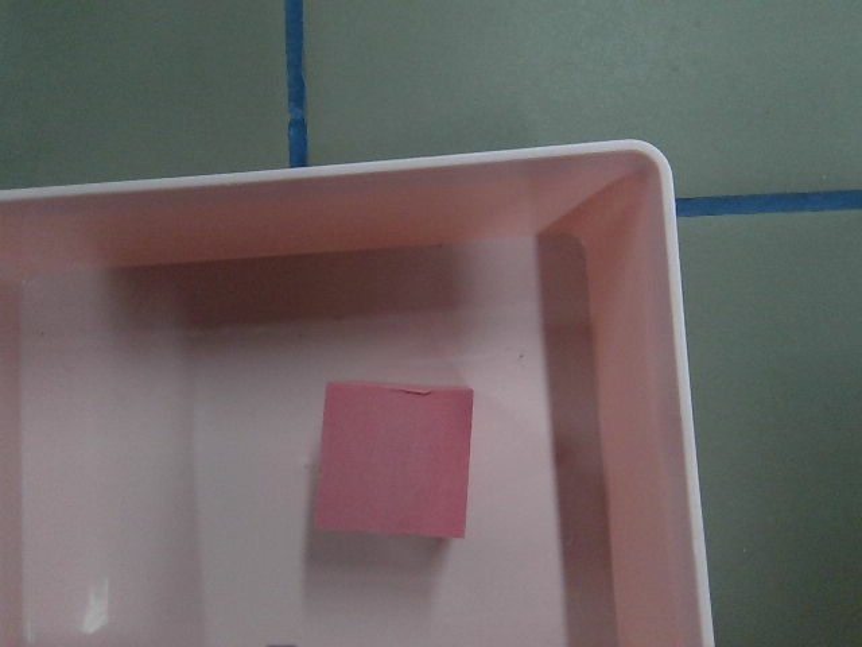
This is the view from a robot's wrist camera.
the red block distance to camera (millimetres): 261
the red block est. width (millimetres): 62
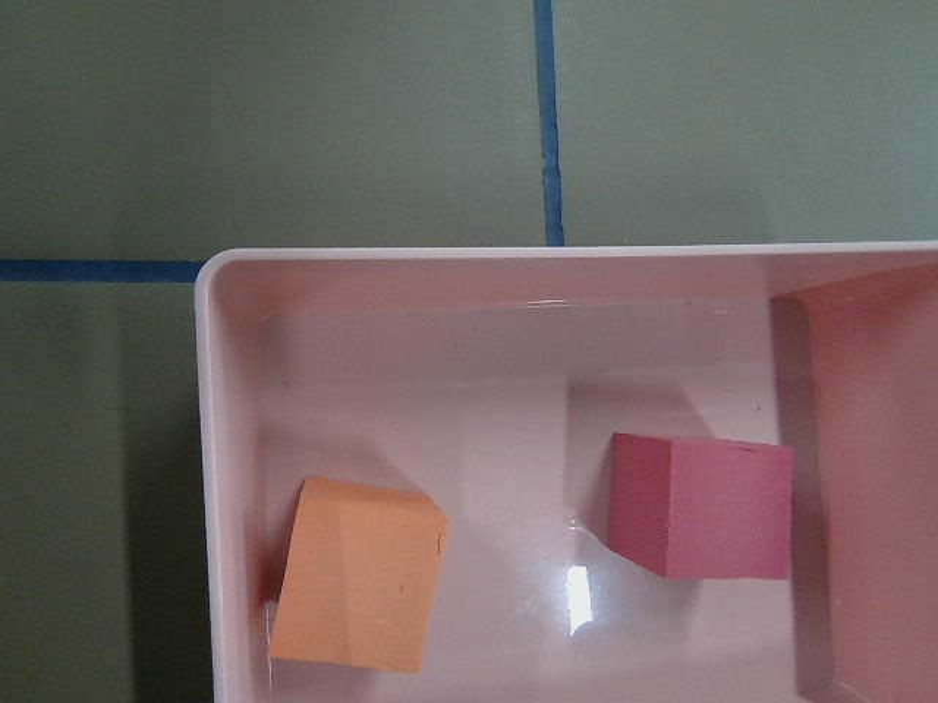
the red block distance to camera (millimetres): 304
